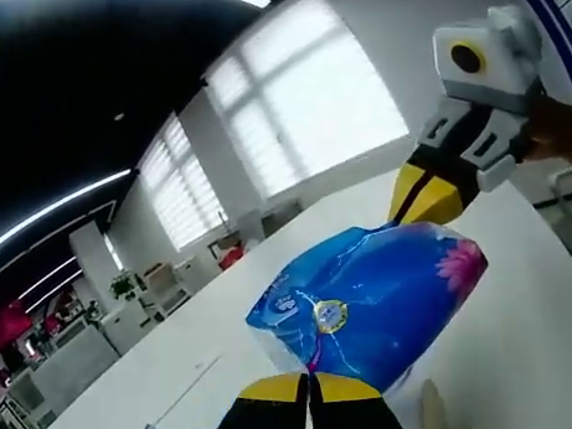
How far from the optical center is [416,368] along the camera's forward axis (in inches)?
7.71

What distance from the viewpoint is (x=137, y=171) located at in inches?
180.06

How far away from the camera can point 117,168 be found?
407.5cm

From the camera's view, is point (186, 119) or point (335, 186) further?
point (186, 119)

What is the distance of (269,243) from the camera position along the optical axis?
4.083 ft

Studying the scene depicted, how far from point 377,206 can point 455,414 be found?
31.32 inches

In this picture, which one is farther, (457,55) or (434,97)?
(434,97)

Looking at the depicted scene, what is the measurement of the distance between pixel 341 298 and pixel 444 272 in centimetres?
5.5

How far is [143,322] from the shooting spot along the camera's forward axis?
268.5 centimetres

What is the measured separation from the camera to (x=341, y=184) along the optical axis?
2441 mm

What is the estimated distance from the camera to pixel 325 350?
111mm

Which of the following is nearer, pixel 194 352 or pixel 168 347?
pixel 194 352

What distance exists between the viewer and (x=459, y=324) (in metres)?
0.215

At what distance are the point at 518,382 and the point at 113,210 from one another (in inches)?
271.76

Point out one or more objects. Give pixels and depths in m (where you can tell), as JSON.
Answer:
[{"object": "blue plastic bag", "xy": [371, 303], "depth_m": 0.114}, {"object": "white tabletop", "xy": [544, 358]}]

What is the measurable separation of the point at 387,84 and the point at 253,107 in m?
1.441

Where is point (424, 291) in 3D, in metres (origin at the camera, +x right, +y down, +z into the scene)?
(0.066, 0.036, 0.109)

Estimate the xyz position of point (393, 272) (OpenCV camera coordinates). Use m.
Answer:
(0.053, 0.028, 0.120)
